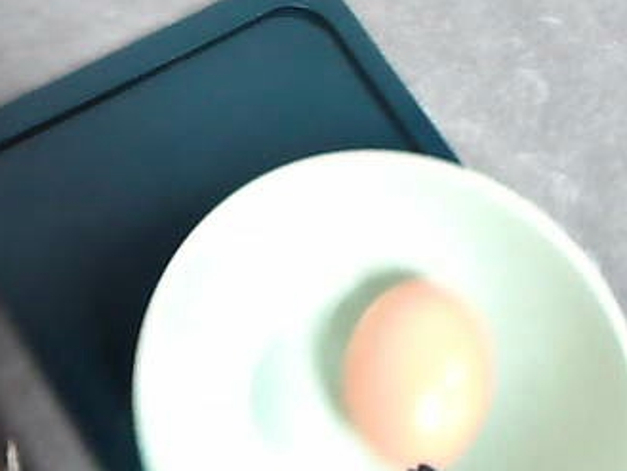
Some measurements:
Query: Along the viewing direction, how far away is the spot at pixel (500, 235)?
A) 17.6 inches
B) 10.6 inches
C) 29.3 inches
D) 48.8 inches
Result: B)
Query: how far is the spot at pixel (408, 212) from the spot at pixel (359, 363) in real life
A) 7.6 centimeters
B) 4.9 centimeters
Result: B)
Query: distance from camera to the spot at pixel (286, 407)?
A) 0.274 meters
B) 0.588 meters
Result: A)
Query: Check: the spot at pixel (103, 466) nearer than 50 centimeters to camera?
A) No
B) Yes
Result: B)
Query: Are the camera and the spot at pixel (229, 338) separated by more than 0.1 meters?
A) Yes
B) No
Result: A)
